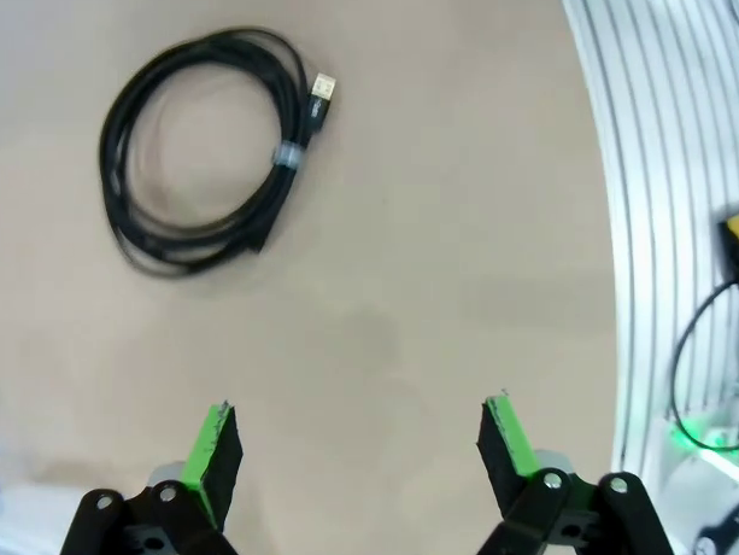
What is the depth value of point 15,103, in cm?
approx. 26.8 centimetres
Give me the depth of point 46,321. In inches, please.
approx. 11.2 inches
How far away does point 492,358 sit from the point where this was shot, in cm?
approx. 26.4 centimetres
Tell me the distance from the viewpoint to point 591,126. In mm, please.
approx. 245 millimetres
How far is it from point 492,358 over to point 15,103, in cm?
approx. 43.7 centimetres
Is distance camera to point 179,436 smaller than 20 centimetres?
no
